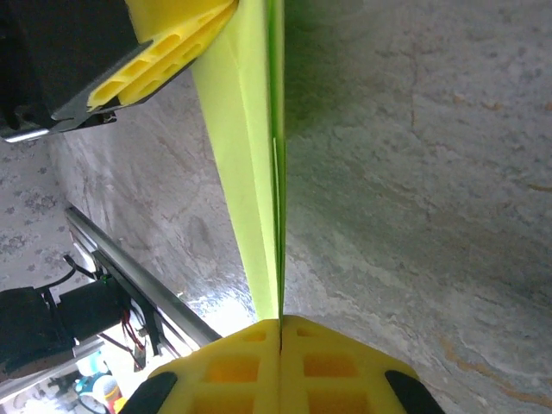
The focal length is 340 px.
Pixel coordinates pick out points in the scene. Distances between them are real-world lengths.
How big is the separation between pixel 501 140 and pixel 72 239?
2.409ft

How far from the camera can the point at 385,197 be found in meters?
0.102

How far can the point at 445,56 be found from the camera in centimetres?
7.9

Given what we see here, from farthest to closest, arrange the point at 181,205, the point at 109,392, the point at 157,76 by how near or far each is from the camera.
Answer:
the point at 109,392, the point at 181,205, the point at 157,76

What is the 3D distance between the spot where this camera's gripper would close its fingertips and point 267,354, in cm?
2.3

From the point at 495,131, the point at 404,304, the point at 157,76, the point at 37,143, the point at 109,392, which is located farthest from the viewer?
the point at 109,392

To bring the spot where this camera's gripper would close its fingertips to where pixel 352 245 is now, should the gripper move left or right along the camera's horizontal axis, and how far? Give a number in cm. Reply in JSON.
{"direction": "right", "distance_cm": 2.5}

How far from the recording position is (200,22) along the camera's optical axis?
107mm

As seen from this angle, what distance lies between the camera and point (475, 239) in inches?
3.38

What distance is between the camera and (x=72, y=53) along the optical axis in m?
0.094

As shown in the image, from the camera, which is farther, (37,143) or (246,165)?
(37,143)

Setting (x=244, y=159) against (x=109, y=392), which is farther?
(x=109, y=392)

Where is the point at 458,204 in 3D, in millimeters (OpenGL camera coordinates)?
(47, 1, -87)

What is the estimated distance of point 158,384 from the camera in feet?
0.198

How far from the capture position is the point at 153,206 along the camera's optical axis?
0.852 feet

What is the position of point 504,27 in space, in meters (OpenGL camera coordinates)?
(0.047, 0.037, -0.069)

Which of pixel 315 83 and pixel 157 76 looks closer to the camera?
pixel 315 83

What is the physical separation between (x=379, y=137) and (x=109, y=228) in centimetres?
37.3

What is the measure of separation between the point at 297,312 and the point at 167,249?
14.4 centimetres

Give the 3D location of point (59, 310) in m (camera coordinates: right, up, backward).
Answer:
(-0.245, -0.116, -0.374)

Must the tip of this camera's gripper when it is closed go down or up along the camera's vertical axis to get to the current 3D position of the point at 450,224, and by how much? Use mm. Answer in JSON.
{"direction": "up", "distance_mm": 31}

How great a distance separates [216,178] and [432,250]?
0.113m

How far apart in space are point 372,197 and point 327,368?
54 millimetres

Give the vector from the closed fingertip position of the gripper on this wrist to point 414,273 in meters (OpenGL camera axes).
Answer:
(0.041, 0.015, -0.009)

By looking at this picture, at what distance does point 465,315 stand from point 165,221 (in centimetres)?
20.7

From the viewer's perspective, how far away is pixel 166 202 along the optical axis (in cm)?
23.5

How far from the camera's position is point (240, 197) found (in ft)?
0.513
